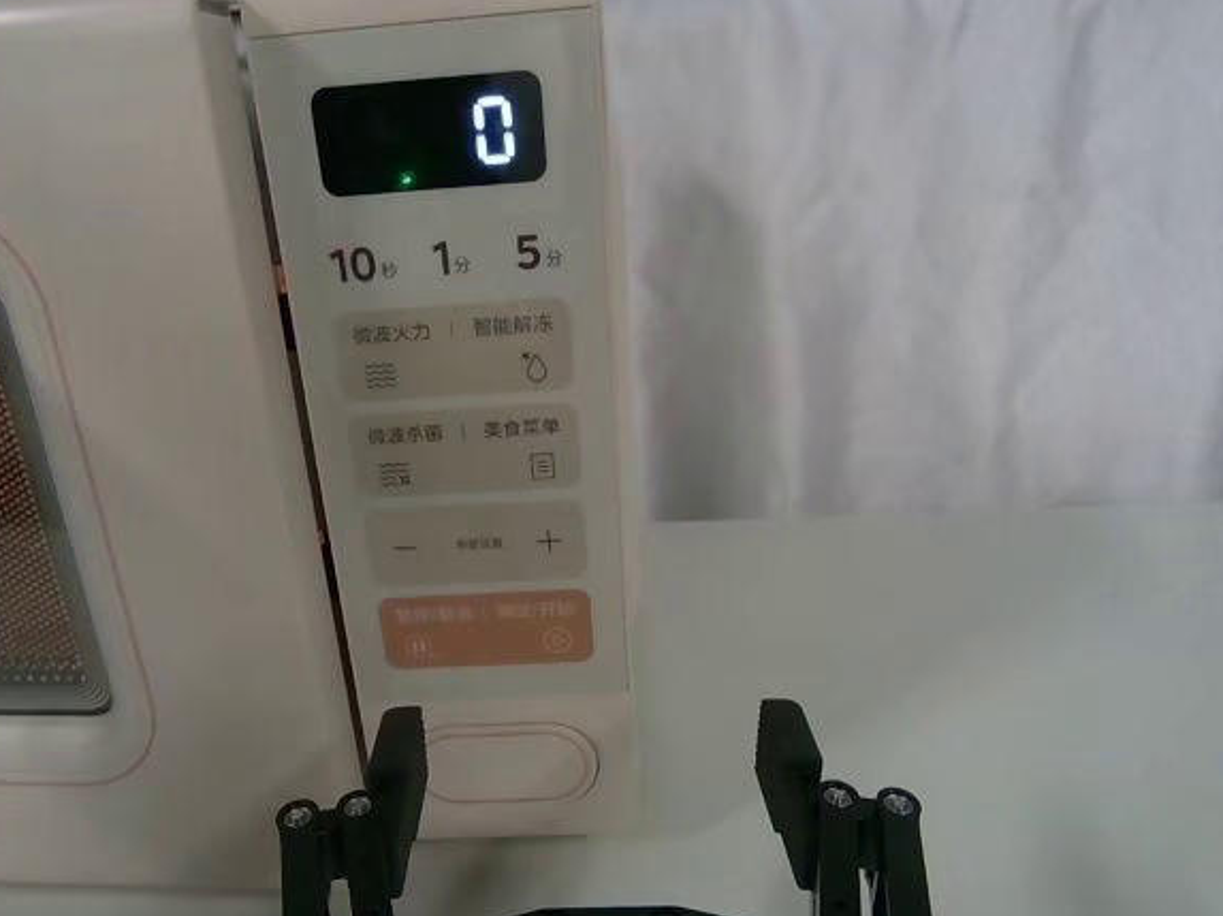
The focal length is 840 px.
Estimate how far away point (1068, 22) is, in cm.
47.4
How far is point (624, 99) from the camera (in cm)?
50.2
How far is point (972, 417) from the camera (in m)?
0.550
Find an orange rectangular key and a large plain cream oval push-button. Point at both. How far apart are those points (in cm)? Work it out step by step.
Orange rectangular key: pixel (485, 630), depth ≈ 23.5 cm
Large plain cream oval push-button: pixel (506, 763), depth ≈ 25.0 cm
Difference across the image ≈ 4.3 cm
Depth difference = 25.0 − 23.5 = 1.5 cm
Total distance = √(difference across the image² + depth difference²) = √(4.3² + 1.5²) = 4.6 cm
